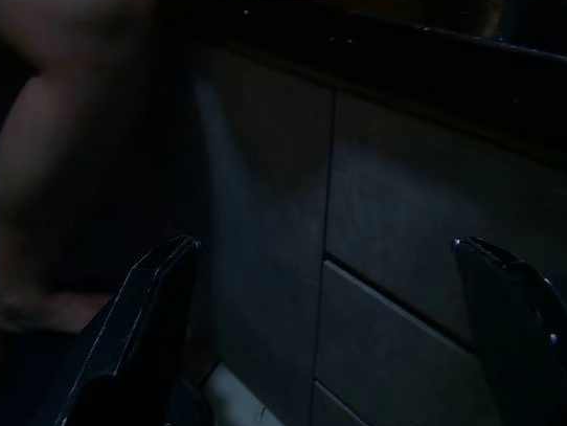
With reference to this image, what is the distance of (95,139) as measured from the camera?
413 mm

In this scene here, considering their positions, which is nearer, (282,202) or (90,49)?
(90,49)

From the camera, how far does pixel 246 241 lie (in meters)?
0.51

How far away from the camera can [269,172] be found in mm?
417

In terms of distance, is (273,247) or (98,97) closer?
(98,97)

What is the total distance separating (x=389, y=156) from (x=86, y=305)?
0.43m

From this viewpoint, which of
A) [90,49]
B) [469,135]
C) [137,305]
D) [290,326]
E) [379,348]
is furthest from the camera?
[290,326]

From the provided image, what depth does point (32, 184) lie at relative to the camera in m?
0.42

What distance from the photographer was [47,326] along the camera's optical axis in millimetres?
526

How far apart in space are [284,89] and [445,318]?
0.23m

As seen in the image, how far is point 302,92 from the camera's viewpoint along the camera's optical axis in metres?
0.34

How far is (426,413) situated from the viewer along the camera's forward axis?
409 mm

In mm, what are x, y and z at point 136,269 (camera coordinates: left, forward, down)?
(30, 88, 11)

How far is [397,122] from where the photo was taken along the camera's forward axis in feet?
0.93

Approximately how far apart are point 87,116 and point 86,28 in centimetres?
7.9

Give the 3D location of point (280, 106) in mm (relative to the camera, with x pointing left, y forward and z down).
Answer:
(2, 362, -92)

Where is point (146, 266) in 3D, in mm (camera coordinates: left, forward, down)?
(28, 89, 11)

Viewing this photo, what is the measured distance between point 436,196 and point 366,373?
0.24 meters

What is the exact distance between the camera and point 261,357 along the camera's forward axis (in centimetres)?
64.4

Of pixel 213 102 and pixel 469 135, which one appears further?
pixel 213 102

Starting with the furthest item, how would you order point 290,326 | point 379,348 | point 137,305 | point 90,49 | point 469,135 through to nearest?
point 290,326 → point 379,348 → point 90,49 → point 469,135 → point 137,305

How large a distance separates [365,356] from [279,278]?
0.13m

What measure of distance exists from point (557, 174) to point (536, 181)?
0.01 m
